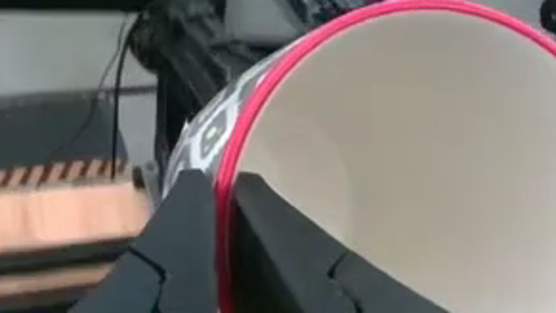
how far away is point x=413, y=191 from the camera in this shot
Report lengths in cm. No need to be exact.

15 centimeters

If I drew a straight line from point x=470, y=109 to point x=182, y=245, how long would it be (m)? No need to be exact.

0.08 meters

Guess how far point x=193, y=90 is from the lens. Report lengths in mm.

660 millimeters

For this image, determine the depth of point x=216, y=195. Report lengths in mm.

99 millimeters

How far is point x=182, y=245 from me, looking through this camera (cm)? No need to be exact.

8 centimeters

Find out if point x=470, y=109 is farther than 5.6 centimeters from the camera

yes

